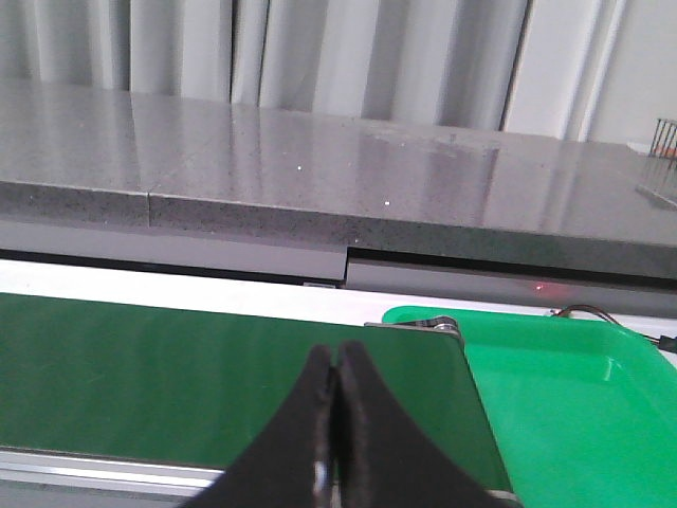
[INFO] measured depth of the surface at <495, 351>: 52 cm.
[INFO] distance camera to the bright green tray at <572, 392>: 48 cm.
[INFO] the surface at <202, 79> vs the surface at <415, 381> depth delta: 73 cm.
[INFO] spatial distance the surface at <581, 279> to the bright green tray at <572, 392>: 19 cm.
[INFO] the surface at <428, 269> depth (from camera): 62 cm.
